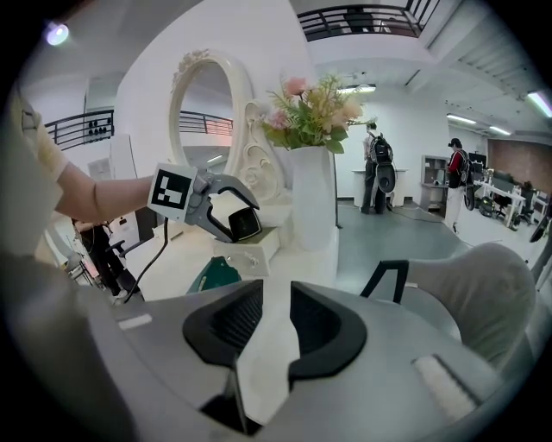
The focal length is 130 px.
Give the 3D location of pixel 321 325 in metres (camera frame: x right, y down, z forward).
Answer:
(0.028, 0.071, 0.068)

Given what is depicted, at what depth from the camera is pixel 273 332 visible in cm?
15.1

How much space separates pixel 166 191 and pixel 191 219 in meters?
0.076

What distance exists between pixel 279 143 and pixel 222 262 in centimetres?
27.8

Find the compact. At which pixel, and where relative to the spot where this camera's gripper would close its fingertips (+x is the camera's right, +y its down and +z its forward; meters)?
(245, 221), offset (-0.067, -0.043, 0.176)

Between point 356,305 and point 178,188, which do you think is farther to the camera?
point 178,188

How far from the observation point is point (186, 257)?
1.246 feet

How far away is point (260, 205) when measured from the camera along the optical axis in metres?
0.437

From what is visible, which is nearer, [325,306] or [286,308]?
[325,306]

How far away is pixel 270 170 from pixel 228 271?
0.292 metres

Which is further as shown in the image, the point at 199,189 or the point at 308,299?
the point at 199,189

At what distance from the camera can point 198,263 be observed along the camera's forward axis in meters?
0.342

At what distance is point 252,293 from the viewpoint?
3.54 inches

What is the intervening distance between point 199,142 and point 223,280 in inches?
167.58

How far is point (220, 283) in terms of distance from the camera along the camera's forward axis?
184 millimetres

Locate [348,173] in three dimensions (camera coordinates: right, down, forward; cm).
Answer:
(157.4, -98.0, 267.7)

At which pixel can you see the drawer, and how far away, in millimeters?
[247,251], 251 millimeters

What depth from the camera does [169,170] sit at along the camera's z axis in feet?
0.494

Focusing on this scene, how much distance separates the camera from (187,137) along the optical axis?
9.234 ft
